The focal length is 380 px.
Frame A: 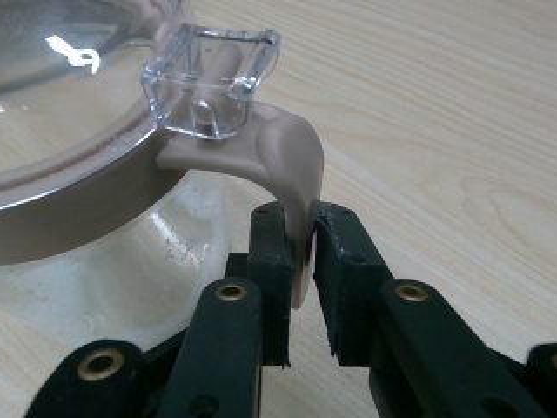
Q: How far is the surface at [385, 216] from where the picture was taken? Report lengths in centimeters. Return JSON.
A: {"result_cm": 16.9}
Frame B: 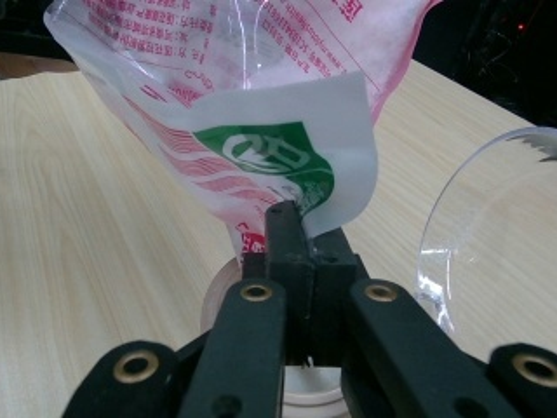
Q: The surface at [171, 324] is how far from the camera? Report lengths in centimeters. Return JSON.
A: {"result_cm": 24.6}
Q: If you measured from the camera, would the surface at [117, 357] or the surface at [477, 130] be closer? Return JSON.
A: {"result": "surface at [117, 357]"}
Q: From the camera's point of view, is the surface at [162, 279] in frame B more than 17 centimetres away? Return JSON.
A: {"result": true}
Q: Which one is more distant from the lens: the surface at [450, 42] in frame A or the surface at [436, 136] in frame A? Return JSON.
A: {"result": "surface at [450, 42] in frame A"}
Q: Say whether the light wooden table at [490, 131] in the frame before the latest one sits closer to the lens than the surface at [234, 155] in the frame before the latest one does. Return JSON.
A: {"result": false}
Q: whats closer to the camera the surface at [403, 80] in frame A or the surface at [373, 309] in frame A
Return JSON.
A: {"result": "surface at [373, 309] in frame A"}
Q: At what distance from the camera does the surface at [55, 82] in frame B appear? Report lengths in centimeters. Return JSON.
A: {"result_cm": 44.1}
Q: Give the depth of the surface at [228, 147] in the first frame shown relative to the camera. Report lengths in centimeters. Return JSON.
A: {"result_cm": 7.4}
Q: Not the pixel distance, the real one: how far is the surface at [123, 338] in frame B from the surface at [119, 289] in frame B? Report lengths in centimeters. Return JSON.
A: {"result_cm": 3.7}
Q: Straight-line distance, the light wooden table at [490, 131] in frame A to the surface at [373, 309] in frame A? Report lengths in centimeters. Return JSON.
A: {"result_cm": 17.0}
